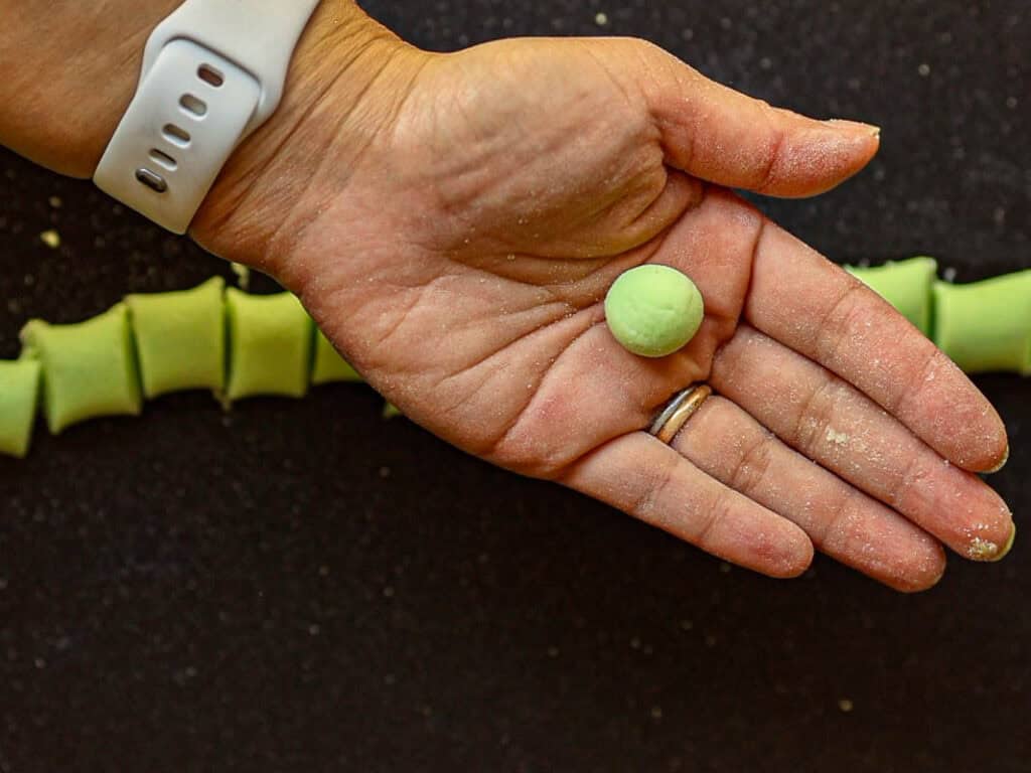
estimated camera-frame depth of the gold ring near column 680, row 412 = 15.0 inches.
